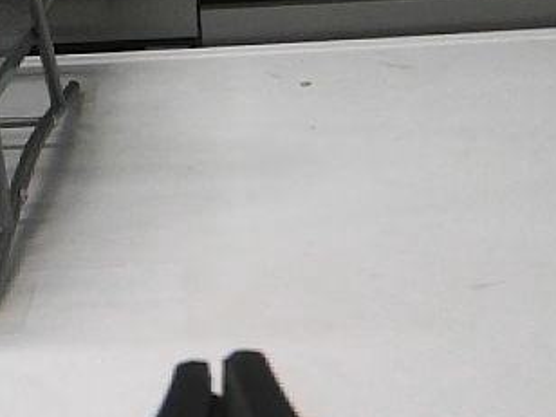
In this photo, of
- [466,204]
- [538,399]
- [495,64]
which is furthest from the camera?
[495,64]

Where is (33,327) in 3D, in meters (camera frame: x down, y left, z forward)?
(0.055, 0.113, 0.405)

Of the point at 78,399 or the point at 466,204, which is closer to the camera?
the point at 78,399

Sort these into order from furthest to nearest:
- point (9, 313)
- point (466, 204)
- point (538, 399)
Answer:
point (466, 204) > point (9, 313) > point (538, 399)

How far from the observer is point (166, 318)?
1.341 ft

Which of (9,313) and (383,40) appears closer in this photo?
(9,313)

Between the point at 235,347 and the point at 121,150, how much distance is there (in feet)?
0.714

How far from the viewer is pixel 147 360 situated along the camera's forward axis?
0.383 meters

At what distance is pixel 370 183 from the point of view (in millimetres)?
514

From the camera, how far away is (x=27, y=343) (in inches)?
15.52

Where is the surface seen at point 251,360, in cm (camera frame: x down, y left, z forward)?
(1.9, 0.3, 11.2)

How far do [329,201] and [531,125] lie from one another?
158mm

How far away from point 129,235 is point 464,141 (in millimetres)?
220

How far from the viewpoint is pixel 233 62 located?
694mm

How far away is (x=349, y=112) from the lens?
603mm

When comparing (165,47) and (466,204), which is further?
(165,47)

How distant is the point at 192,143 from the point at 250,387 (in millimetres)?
474

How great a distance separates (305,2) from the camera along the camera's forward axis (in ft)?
2.356

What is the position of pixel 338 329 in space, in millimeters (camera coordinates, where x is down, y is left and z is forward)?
(54, -27, 399)

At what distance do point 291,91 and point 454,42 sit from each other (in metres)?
0.156

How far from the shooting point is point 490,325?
0.398m

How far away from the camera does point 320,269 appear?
439mm

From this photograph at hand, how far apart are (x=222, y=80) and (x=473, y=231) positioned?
264 millimetres
